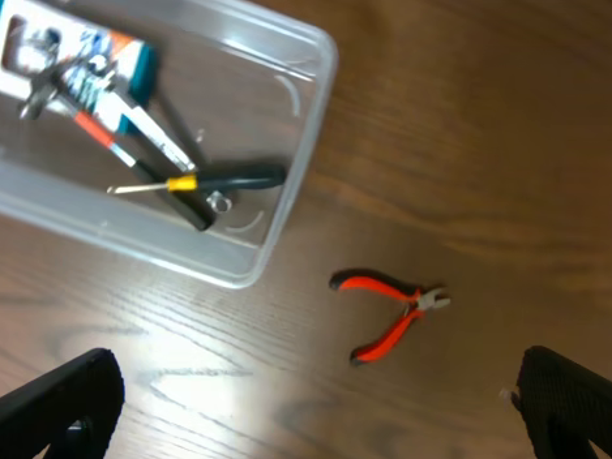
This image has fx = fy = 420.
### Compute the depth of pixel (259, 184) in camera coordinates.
~14.4 in

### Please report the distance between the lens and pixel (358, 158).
~15.0 in

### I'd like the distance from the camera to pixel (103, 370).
~3.5 in

